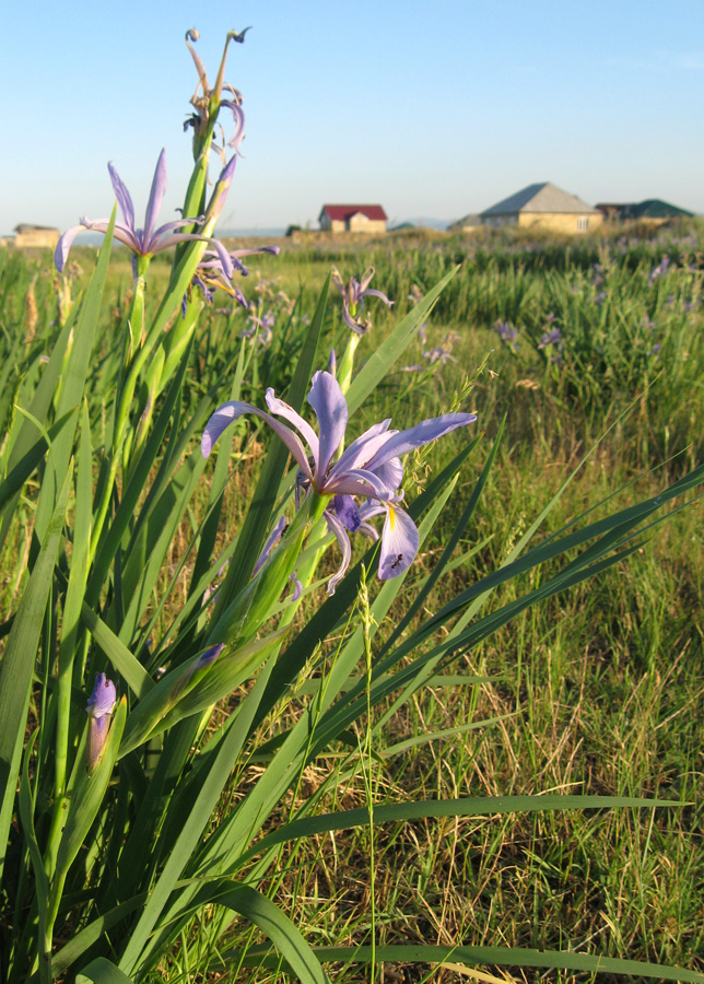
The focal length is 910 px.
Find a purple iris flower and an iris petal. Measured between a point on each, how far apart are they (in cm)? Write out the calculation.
Purple iris flower: at (348, 466), depth ≈ 33.2 cm
Iris petal: at (328, 417), depth ≈ 33.2 cm
Difference in the image plane ≈ 1.9 cm
Depth difference = 33.2 − 33.2 = 0.0 cm
Straight-line distance = √(difference in the image plane² + depth difference²) = √(1.9² + 0.0²) = 1.9 cm
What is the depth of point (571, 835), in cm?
34.3
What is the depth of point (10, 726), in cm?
33.3
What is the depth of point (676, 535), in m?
0.36
